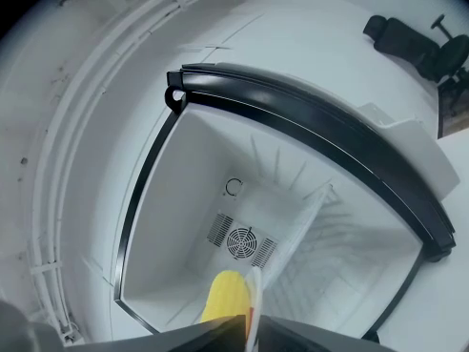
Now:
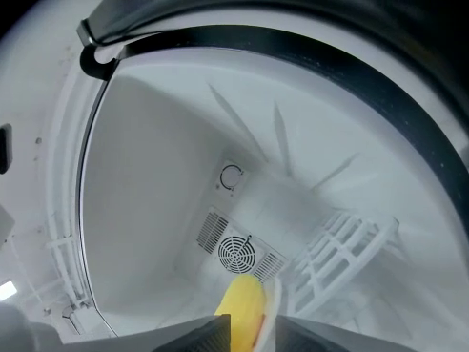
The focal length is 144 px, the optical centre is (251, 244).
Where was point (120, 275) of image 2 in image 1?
[150, 261]
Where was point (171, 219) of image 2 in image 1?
[191, 218]
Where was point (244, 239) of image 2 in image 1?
[247, 230]
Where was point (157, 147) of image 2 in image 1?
[196, 162]
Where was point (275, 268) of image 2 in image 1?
[271, 249]
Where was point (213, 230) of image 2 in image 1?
[221, 227]
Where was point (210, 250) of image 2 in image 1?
[218, 243]
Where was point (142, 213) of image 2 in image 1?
[177, 207]
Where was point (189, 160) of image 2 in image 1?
[209, 174]
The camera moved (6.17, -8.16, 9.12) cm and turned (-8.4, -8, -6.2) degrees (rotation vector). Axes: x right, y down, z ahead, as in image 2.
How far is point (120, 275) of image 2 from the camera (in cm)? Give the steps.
Same point in image 1: (150, 261)
Lens distortion: too large to triangulate
Depth by eye: about 20.7 cm
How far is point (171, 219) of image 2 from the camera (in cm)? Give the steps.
Same point in image 1: (191, 218)
Lens distortion: too large to triangulate
Depth by eye: about 25.3 cm
